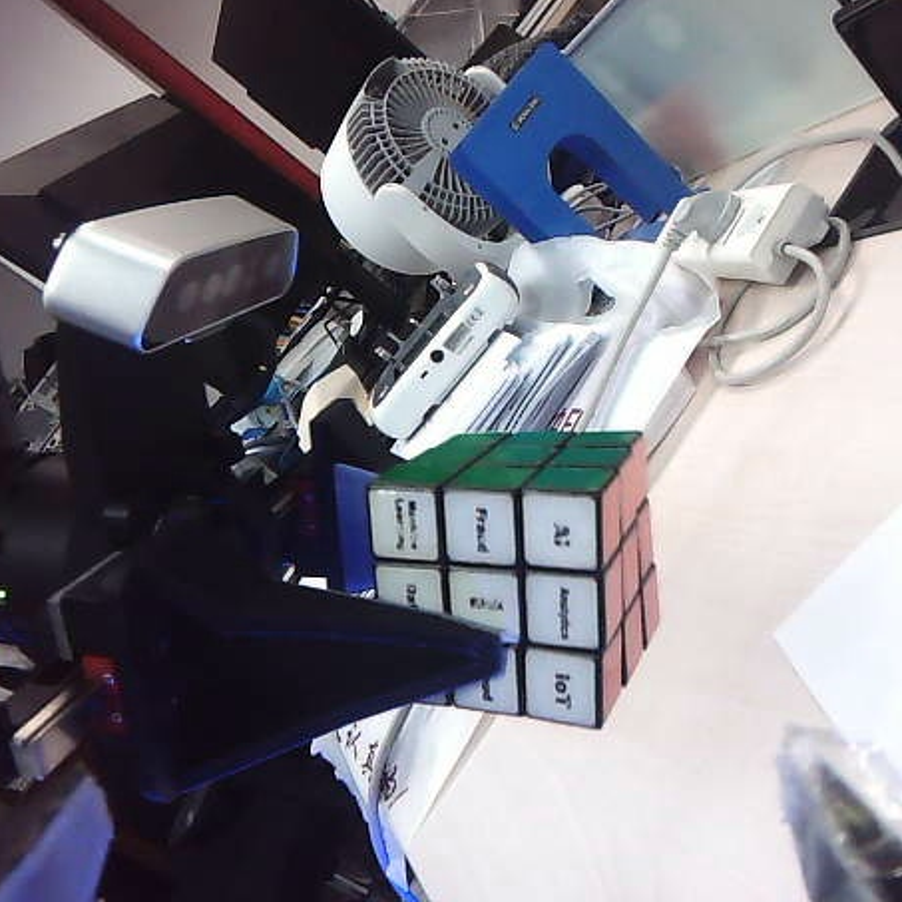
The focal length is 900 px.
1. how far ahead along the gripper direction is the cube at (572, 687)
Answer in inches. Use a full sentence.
The approach depth from the fingertips to the cube at (572, 687) is about 3.3 inches.
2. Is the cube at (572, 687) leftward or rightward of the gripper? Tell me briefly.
Measured against the claw, the cube at (572, 687) lies right.
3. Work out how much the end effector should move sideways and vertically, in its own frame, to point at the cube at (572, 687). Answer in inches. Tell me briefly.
Move 0.6 inches right and 3.1 inches down.
